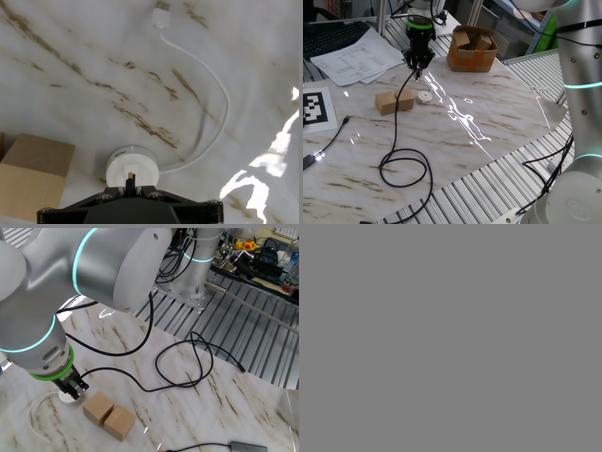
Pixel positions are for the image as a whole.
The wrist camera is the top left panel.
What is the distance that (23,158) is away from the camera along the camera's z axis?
10.29 inches

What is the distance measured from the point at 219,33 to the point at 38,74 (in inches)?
7.13

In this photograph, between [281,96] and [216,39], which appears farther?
[281,96]

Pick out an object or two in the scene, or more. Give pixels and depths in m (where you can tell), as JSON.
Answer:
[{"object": "docking station", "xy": [131, 166], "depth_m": 0.305}, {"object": "white cable", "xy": [226, 91]}, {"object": "loose white plug", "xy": [162, 13], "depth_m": 0.260}]

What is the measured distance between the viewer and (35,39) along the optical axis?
26.3cm

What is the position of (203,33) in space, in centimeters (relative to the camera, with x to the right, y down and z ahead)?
(5.2, -7.6, 27.9)

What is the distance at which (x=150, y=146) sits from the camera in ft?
1.053

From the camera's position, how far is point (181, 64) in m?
0.288

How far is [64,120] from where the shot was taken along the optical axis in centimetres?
29.8

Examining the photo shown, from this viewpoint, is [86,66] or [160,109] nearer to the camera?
[86,66]

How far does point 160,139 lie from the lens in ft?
1.048

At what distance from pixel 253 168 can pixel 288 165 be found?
42 millimetres

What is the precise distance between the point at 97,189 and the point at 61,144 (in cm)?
7.5

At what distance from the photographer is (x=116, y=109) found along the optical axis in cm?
29.9

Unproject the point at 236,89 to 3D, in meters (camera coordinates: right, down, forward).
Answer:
(0.090, -0.024, 0.305)

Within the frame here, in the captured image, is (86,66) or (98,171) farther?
(98,171)

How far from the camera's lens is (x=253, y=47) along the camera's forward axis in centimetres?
28.9
